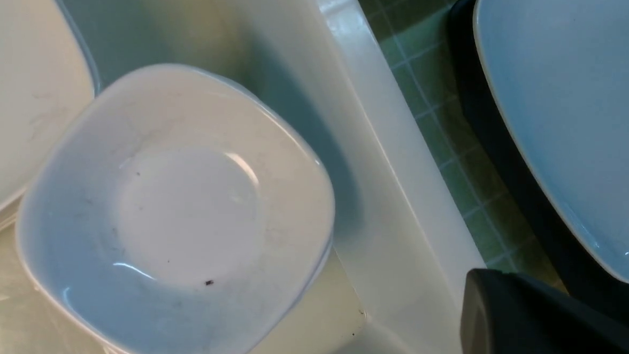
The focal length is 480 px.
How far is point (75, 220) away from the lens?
0.220 metres

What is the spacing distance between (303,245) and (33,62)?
0.549ft

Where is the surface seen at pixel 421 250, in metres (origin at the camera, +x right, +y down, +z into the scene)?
(0.046, 0.032, 0.206)

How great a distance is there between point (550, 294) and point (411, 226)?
0.104 meters

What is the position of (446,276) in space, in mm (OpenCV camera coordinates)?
(54, 41, 197)

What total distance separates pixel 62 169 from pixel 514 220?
0.304 meters

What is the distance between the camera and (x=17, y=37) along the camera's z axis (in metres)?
0.251

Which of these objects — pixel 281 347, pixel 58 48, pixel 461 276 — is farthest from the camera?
pixel 281 347

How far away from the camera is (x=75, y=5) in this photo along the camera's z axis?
31.1 cm

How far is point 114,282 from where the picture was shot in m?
0.227

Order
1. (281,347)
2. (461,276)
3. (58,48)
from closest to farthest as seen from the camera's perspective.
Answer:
(461,276)
(58,48)
(281,347)

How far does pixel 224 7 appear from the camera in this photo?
0.314 meters

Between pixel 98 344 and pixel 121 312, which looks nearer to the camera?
pixel 121 312

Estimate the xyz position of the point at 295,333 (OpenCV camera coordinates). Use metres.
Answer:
(-0.013, 0.109, 0.336)

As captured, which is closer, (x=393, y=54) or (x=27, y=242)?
(x=27, y=242)

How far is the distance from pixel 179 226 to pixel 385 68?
4.78 inches

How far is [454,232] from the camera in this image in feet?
0.654

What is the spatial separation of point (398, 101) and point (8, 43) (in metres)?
0.201

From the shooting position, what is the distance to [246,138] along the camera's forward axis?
0.736ft

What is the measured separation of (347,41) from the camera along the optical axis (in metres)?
0.197

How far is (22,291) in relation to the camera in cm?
29.8

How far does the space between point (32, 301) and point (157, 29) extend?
18.8 centimetres
